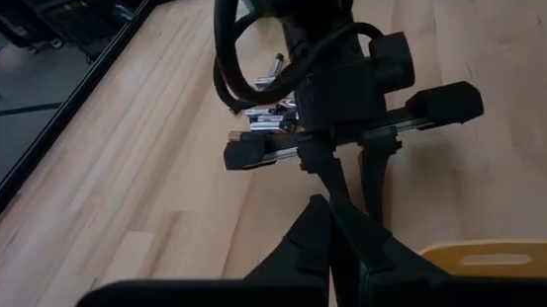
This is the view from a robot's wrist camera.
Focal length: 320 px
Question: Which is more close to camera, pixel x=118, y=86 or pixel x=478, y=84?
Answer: Pixel x=478, y=84

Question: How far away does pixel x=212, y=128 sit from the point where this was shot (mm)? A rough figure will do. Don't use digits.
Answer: Four hundred millimetres

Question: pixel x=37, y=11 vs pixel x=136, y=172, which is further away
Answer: Pixel x=37, y=11

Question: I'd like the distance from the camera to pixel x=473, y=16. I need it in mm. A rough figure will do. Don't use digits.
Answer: Three hundred forty-four millimetres

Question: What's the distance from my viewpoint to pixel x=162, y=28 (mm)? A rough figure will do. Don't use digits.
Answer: Six hundred fifty-five millimetres

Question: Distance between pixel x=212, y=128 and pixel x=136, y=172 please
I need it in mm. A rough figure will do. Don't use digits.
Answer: One hundred eight millimetres

